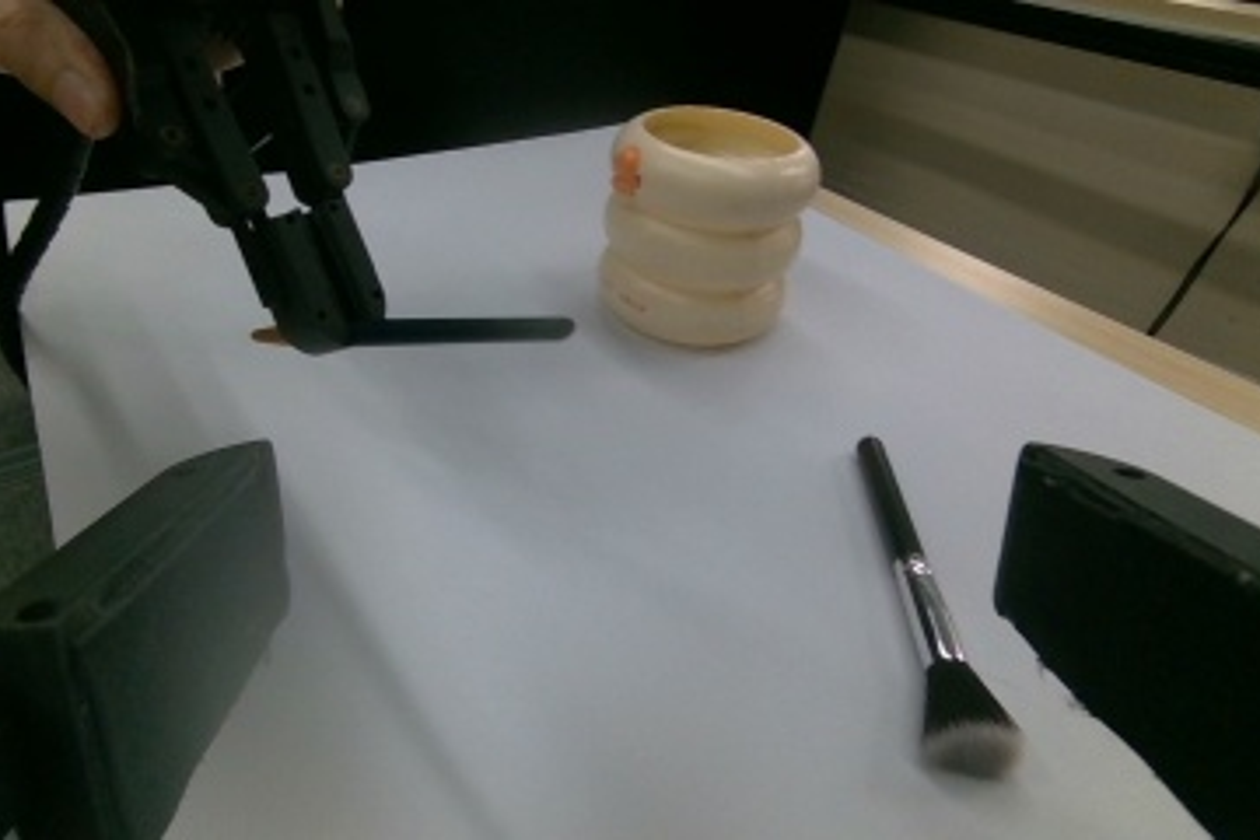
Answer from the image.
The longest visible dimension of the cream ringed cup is 13 cm.
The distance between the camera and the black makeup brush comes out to 26 cm.
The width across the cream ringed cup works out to 9 cm.
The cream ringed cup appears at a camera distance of 35 cm.
